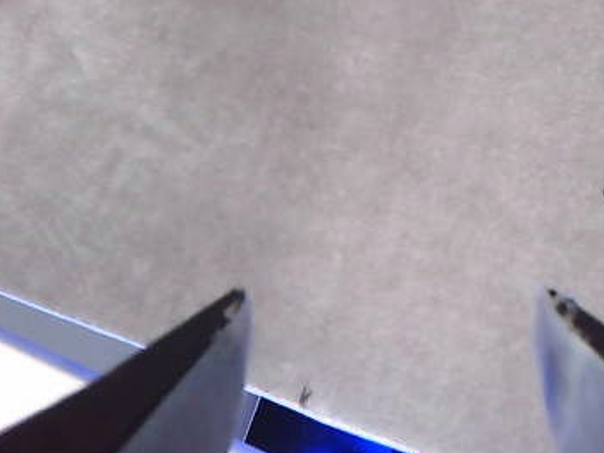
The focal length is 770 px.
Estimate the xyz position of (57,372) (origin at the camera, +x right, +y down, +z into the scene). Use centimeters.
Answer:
(-12.5, 7.5, 43.3)

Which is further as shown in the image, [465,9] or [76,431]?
[465,9]

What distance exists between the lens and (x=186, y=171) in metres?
0.413

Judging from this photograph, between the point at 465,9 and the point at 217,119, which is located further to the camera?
the point at 217,119

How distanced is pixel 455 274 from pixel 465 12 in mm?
125

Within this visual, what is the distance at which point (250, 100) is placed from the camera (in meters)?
0.402

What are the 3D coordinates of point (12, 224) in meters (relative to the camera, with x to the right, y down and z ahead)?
(-0.158, -0.002, 0.456)

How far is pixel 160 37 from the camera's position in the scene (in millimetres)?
433

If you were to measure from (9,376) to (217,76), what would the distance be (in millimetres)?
194

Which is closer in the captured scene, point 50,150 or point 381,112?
point 381,112

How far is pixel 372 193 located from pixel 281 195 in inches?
1.90

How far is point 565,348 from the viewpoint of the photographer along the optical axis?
0.114 meters

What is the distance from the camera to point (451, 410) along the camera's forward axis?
0.332 metres

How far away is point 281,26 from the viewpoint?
401 mm

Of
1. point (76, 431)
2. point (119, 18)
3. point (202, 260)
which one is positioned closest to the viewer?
point (76, 431)

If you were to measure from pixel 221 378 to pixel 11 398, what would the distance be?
362 millimetres

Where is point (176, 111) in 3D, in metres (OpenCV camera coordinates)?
(-0.066, -0.062, 0.422)

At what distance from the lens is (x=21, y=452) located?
0.085 m

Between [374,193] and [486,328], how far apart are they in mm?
81

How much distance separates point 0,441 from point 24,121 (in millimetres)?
406

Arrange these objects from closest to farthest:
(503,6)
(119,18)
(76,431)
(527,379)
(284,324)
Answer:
(76,431), (527,379), (503,6), (284,324), (119,18)

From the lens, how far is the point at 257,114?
399mm

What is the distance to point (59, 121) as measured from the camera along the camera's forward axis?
45.4 centimetres
